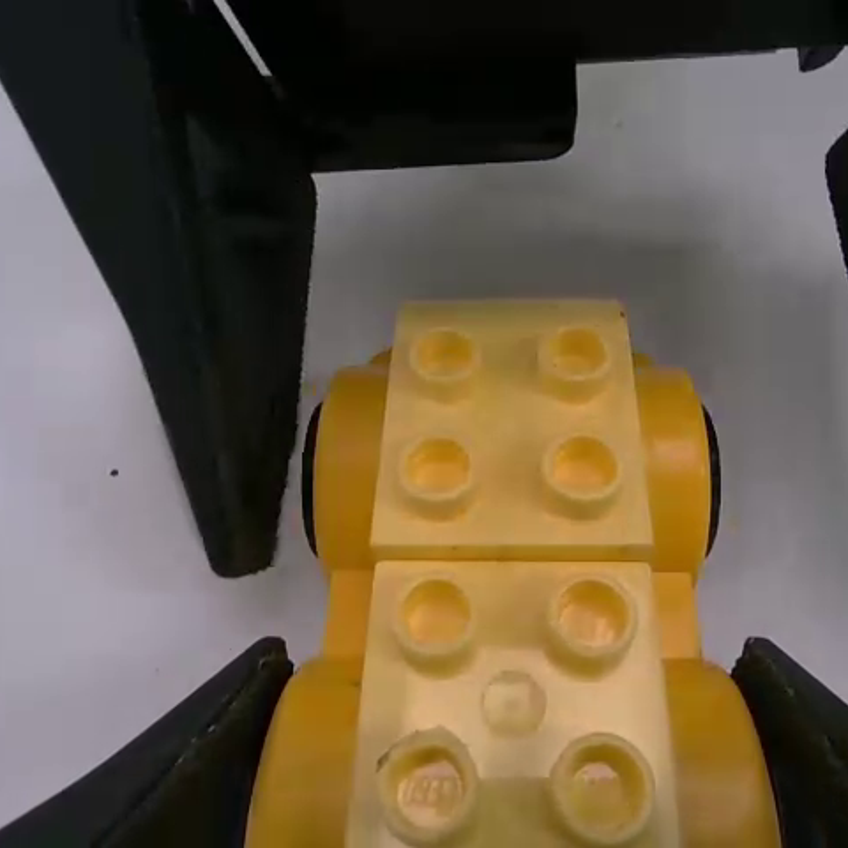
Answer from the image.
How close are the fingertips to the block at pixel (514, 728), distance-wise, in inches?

~1.1 in

